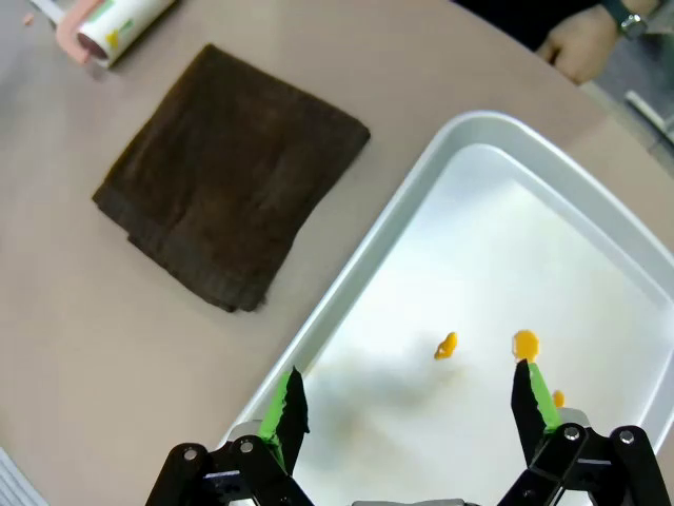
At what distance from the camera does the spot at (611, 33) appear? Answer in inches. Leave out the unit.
11.3
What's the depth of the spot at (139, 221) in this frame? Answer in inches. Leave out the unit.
9.6
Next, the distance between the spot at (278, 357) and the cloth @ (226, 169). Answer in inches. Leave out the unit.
5.2
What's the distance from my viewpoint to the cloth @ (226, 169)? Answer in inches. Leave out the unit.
9.9
